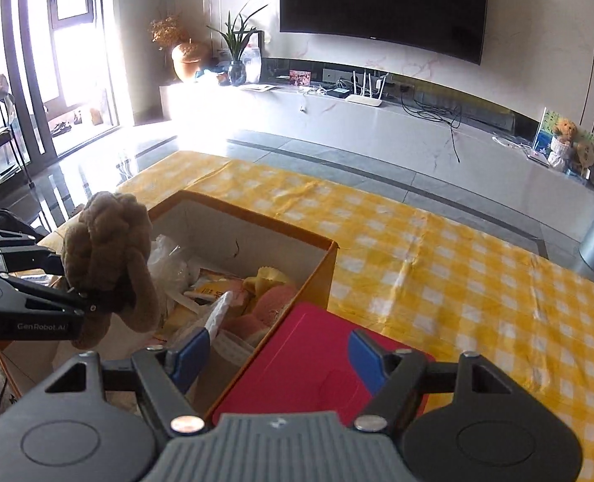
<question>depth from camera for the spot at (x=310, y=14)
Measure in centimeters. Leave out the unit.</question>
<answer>148.7</answer>
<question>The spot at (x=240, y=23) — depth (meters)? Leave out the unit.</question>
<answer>1.736</answer>
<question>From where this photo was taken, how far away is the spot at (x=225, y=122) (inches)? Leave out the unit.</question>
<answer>80.5</answer>
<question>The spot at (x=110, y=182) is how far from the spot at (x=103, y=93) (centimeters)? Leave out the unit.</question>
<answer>135.5</answer>
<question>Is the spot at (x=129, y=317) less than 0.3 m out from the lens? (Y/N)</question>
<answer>Y</answer>
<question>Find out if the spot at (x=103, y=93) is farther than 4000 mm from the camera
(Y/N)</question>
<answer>N</answer>
